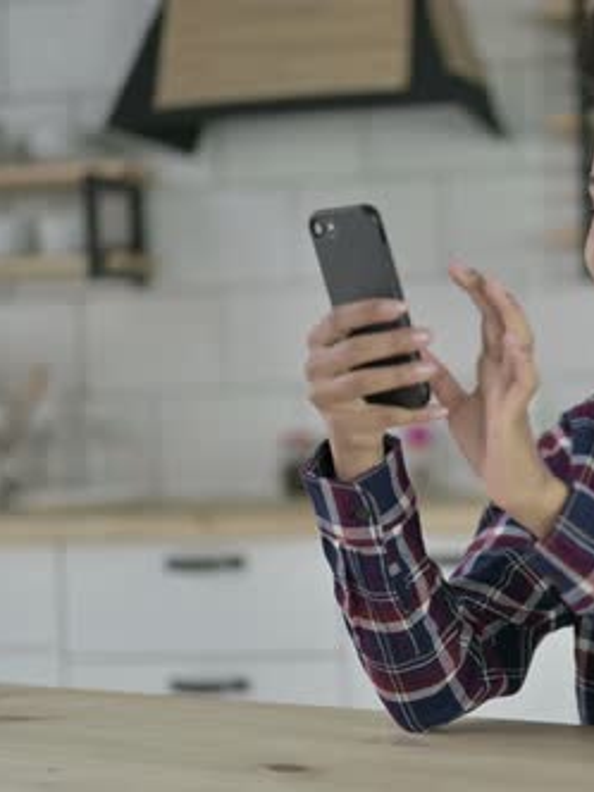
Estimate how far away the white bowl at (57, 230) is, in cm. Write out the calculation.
Endpoints: (34, 233), (83, 233)
Real size ≈ 10.5 cm
Apparent size = 83 − 34 = 49 px
Focal length ≈ 1640 px
Depth = focal length × real size ÷ apparent size = 1640 × 10.5 ÷ 49 = 351.4 cm
